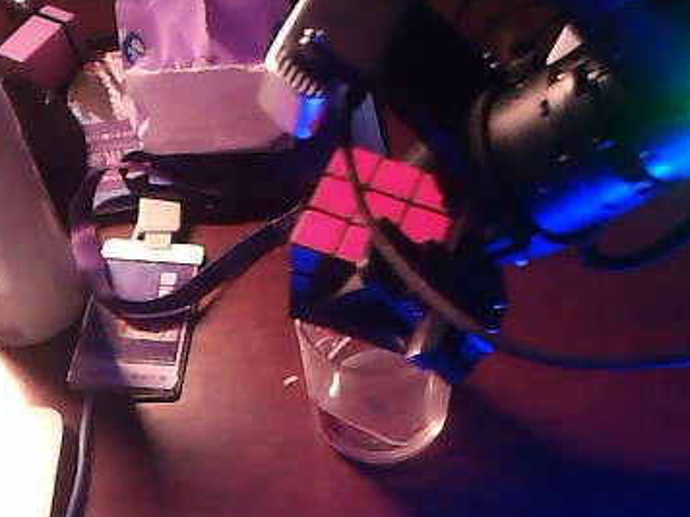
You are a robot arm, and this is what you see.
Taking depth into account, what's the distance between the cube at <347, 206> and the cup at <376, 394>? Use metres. about 0.099 m
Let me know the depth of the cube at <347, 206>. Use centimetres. about 35.6 cm
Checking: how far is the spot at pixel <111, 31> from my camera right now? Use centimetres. about 68.8 cm
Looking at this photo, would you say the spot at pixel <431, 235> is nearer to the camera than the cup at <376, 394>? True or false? true
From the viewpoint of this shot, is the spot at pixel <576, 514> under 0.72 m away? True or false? true
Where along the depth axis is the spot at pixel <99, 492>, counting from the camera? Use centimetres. about 45.2 cm
